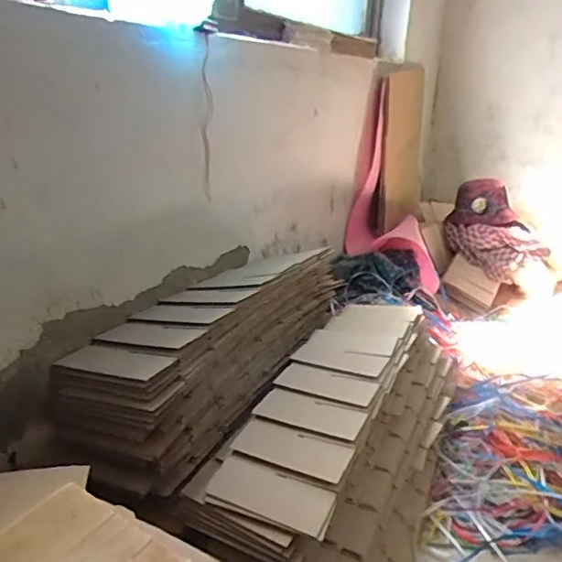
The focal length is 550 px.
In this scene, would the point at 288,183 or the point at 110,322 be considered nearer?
the point at 110,322

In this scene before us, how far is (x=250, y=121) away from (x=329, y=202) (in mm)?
637

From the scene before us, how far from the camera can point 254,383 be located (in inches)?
39.62

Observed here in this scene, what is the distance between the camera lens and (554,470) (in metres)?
1.058

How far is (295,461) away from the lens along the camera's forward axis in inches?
31.69

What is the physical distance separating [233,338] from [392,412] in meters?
0.336

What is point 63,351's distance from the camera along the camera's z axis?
2.578 feet

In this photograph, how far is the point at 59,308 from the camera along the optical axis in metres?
0.777

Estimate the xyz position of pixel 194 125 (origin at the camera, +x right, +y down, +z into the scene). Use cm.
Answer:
(-15.3, -27.5, 98.1)

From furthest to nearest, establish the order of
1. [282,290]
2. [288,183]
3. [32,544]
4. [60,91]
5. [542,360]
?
1. [542,360]
2. [288,183]
3. [282,290]
4. [60,91]
5. [32,544]

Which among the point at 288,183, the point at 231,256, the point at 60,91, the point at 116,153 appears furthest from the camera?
the point at 288,183

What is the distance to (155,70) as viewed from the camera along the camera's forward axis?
32.89 inches

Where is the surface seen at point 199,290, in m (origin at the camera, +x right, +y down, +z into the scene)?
(-0.153, 0.018, 1.047)

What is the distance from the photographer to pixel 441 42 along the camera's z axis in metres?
2.550

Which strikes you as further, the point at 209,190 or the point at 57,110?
the point at 209,190

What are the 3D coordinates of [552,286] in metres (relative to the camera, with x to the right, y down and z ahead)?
(1.225, 0.027, 2.498)

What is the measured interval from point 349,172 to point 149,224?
1047mm

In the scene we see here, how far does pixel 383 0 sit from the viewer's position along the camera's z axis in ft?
6.899

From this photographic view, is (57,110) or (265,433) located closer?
(57,110)

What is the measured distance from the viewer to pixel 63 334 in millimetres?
787

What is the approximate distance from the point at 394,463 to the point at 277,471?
262 millimetres

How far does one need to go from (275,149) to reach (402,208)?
1.591 m

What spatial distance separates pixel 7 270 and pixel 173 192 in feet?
1.232
